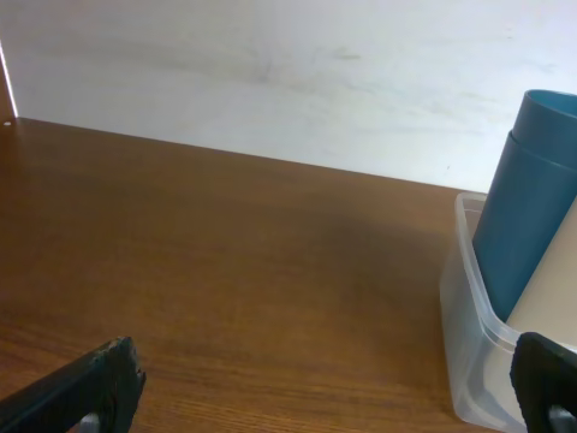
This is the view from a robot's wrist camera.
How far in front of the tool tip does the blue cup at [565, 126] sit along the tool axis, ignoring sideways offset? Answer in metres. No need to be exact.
Estimated 0.16 m.

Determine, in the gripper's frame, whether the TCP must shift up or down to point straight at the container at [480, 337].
Shift down.

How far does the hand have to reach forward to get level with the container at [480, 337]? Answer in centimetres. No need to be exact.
11 cm.

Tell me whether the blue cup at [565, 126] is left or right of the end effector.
Right, I think.

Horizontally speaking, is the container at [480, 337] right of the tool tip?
Yes.

